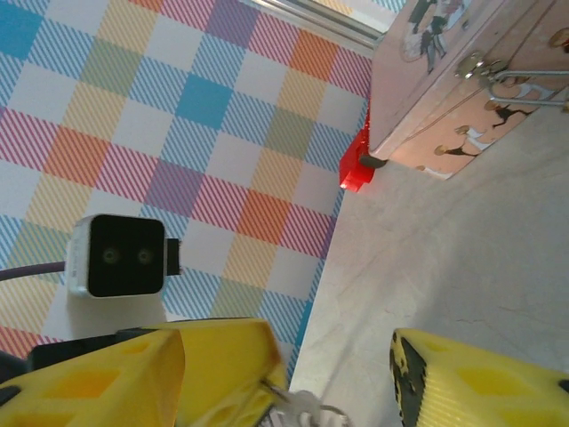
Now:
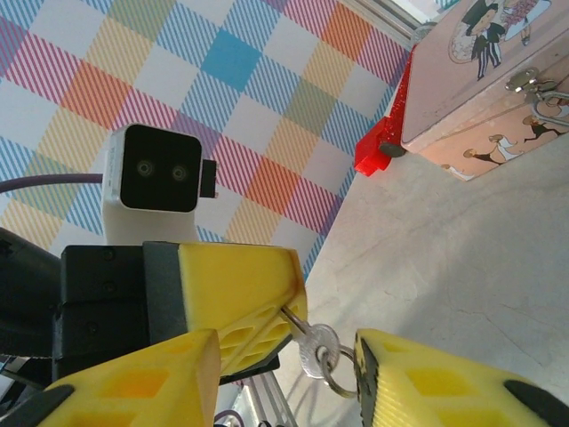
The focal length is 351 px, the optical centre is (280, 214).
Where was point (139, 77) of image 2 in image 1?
[116, 133]
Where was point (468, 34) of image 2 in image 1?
[415, 32]
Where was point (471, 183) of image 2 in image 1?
[451, 181]
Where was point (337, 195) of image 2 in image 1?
[331, 215]
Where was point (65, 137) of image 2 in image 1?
[51, 201]
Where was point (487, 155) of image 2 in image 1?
[459, 148]
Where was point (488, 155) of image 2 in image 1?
[460, 148]
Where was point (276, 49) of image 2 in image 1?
[246, 84]
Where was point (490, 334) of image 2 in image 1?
[494, 343]
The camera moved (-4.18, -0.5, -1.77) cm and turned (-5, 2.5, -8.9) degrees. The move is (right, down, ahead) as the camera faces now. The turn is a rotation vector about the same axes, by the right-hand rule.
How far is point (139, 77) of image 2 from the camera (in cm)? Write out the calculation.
In image 1: (116, 133)
Lens distortion: small
Without the rotation = (116, 133) rotated by (5, -2.5, 8.9) degrees = (110, 71)
Parallax in x = 110 - 139 = -29 px
Pixels from centre = 110 - 280 = -170 px
Depth = (focal length · move right - pixels from centre · move ahead) / parallax = (351 · (-4.18) - (-170) · (-1.77)) / (-29) = (-1467.18 - 300.9) / (-29) = -1768.08 / (-29) = 61.0 cm
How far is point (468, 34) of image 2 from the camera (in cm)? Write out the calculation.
In image 1: (415, 32)
Lens distortion: small
Without the rotation = (415, 32) rotated by (5, -2.5, 8.9) degrees = (433, 18)
Parallax in x = 433 - 468 = -35 px
Pixels from centre = 433 - 280 = 153 px
Depth = (focal length · move right - pixels from centre · move ahead) / parallax = (351 · (-4.18) - 153 · (-1.77)) / (-35) = (-1467.18 - (-270.81)) / (-35) = -1196.37 / (-35) = 34.2 cm
